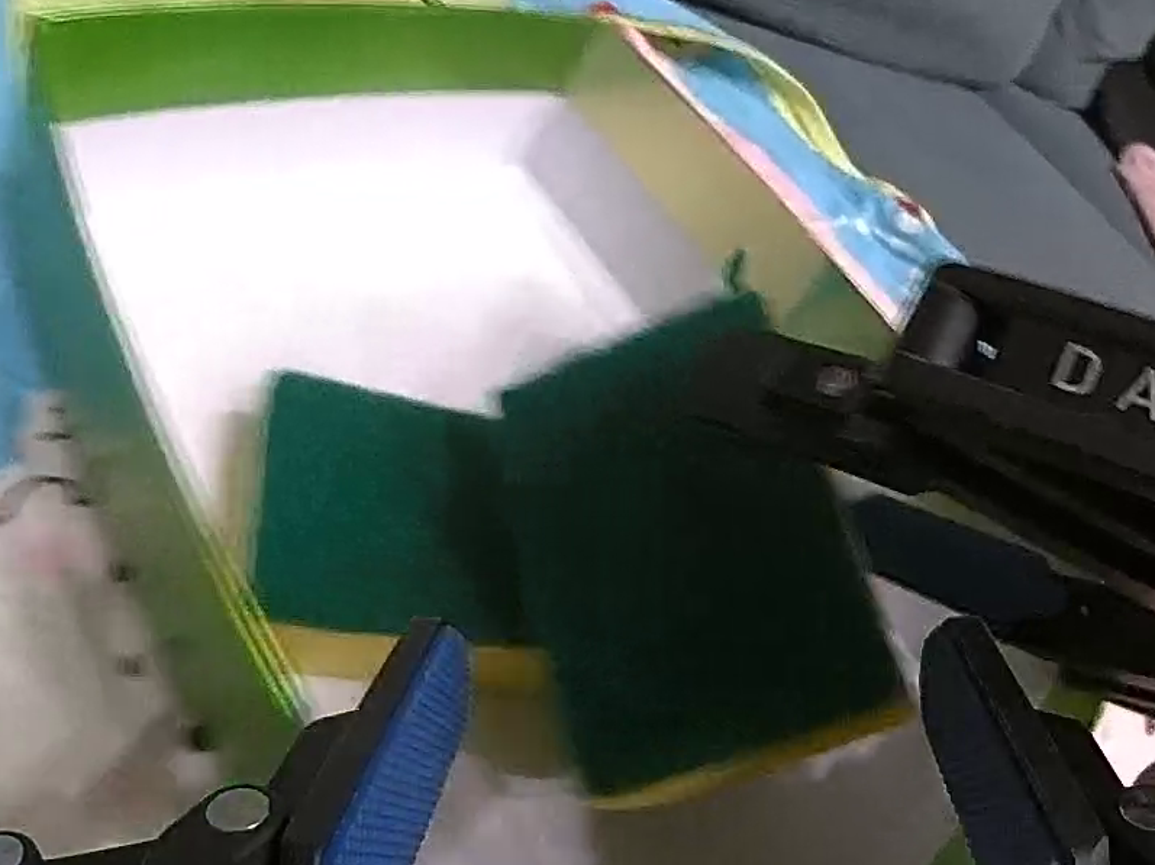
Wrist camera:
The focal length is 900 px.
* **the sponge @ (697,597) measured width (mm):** 63
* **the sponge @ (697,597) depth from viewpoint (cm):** 16
